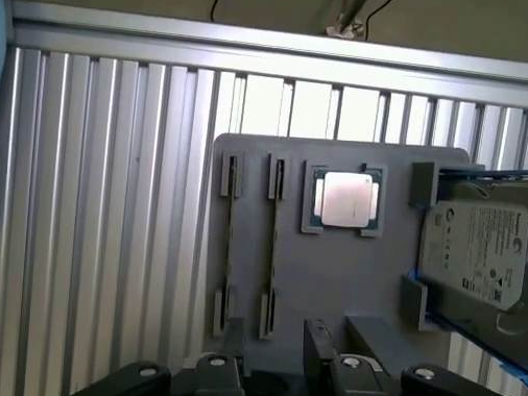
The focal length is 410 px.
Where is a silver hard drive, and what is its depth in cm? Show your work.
Position in the image: (497, 262)
Opposite edges: (496, 180), (496, 353)
Size in pixels = 353 − 180 = 173 px
True size ≈ 10.1 cm
Depth = focal length × true size / size in pixels = 410 × 10.1 / 173 = 23.9 cm
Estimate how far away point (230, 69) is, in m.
0.337
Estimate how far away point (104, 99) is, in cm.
33.8
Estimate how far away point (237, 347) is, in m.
0.122
